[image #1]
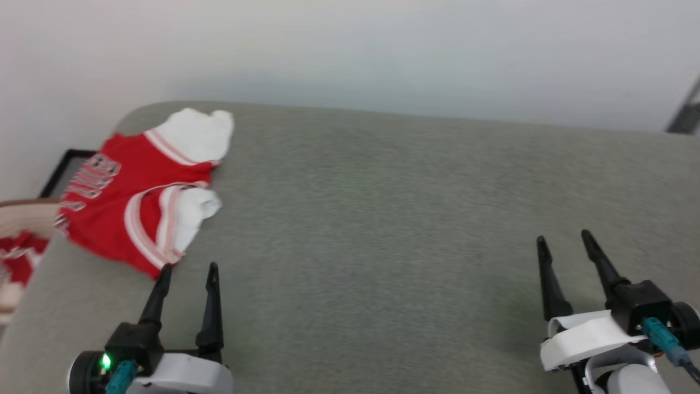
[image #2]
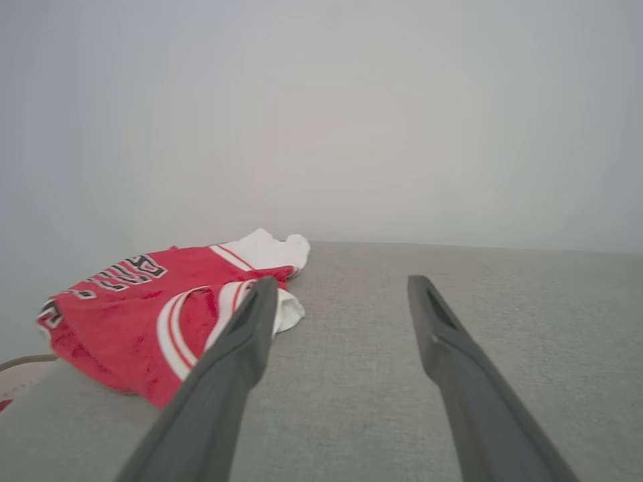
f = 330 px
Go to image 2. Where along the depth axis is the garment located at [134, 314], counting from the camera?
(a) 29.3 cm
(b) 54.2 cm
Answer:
a
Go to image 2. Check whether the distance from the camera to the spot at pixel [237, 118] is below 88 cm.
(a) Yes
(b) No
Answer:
a
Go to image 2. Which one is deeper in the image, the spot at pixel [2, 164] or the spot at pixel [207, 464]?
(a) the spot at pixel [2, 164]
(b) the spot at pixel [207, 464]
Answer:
a
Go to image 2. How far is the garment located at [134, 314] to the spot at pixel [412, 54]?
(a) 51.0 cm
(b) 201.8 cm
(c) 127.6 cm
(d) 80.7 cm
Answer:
a
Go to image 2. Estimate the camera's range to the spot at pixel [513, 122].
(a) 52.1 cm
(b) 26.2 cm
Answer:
a
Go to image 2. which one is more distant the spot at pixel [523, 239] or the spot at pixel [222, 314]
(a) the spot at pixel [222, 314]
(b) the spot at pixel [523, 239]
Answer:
b
